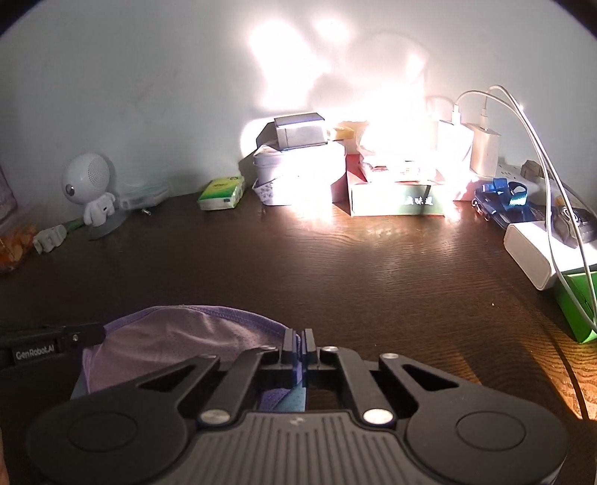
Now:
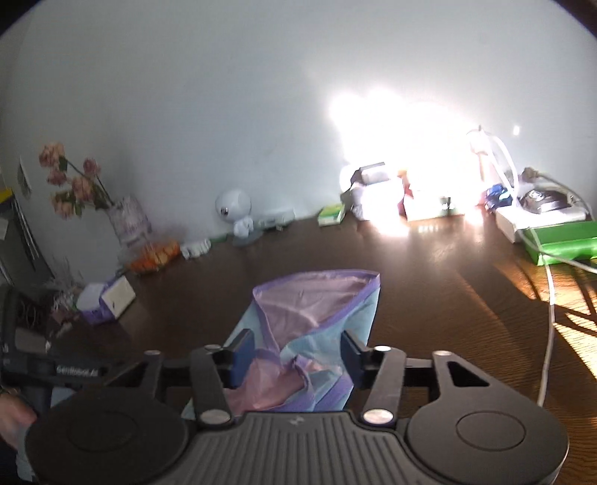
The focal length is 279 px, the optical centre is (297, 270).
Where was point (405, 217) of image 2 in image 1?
[346, 209]
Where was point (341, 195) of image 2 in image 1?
[241, 162]
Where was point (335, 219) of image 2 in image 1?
[226, 201]
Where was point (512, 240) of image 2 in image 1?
[539, 283]
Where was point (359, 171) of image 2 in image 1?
[273, 124]
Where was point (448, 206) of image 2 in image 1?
[424, 200]
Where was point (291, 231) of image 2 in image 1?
[164, 216]
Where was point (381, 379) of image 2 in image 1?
on the gripper
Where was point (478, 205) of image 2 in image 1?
[461, 202]
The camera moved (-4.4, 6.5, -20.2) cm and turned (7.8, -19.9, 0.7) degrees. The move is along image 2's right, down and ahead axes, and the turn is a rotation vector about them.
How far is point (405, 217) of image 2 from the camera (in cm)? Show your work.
Match in image 1: (346, 209)
Lens distortion: too large to triangulate
Estimated depth ≈ 45.7 cm
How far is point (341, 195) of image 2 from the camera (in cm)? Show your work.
Match in image 1: (241, 162)
Lens distortion: too large to triangulate
Estimated depth ≈ 58.4 cm
